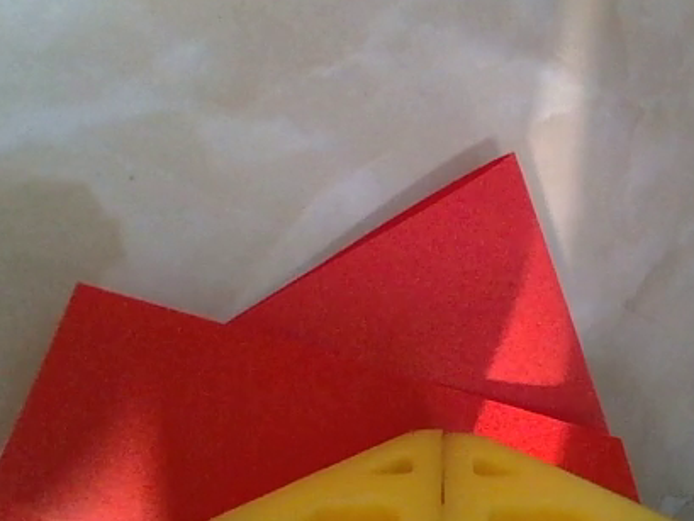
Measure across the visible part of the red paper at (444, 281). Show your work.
Physical size ~ 3.1 cm
Opposite edges: (418, 379), (475, 172)
Apparent size = sqrt((475 - 418)**2 + (379 - 172)**2) = 215 px
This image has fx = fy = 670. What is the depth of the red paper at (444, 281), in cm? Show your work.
Depth = focal length * physical size / apparent size = 670 * 3.1 / 215 = 9.7 cm
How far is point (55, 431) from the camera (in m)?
0.06
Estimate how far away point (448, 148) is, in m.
0.10
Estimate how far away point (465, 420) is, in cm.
9.4
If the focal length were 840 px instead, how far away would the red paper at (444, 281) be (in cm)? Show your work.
Depth = focal length * physical size / apparent size = 840 * 3.1 / 215 = 12.1 cm
